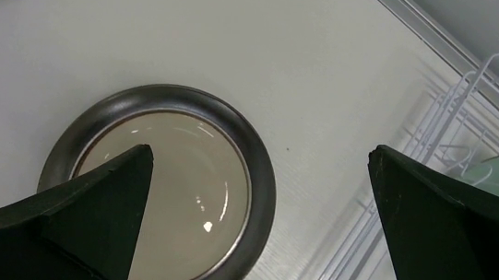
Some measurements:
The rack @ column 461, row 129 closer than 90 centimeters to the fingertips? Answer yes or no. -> Yes
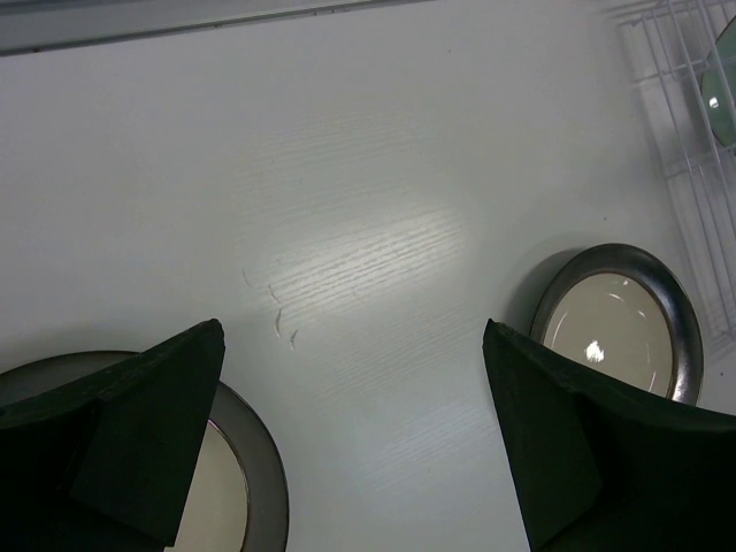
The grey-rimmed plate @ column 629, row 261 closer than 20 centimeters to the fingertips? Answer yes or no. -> No
